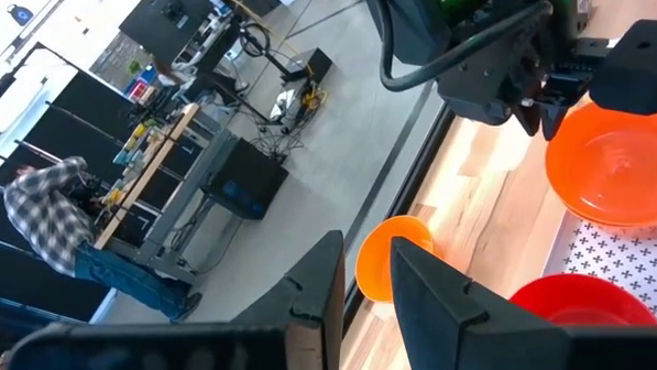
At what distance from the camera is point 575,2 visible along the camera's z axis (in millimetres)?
229

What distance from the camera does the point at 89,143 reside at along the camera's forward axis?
367.4 centimetres

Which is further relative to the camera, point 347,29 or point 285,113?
point 347,29

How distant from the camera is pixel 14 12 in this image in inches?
138.17

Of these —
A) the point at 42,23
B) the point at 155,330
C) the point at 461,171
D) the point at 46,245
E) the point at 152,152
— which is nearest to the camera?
the point at 155,330

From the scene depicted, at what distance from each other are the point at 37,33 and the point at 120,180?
6.292ft

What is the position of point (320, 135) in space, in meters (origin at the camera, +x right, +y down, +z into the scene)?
(-0.061, -0.397, 2.900)

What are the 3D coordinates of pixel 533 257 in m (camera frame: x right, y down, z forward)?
(0.218, 0.077, 0.372)

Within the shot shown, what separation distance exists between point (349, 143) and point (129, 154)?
180.3cm

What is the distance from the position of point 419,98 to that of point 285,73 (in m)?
1.739

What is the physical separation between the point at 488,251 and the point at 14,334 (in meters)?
5.082

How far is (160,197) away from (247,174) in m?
1.639

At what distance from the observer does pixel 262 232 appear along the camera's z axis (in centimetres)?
272.4

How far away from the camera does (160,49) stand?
9.911ft

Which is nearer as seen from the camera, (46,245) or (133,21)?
(46,245)

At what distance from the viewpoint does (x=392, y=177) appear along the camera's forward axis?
6.578 feet

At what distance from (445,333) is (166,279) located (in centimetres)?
316.1

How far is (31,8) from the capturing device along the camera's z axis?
3582mm

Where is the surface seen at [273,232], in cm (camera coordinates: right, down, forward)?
(-39.9, 34.9, 260.4)

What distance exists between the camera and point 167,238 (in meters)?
3.105

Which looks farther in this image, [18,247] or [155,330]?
[18,247]

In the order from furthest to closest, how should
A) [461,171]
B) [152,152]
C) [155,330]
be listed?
[152,152], [461,171], [155,330]

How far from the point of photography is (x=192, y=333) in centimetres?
3.6
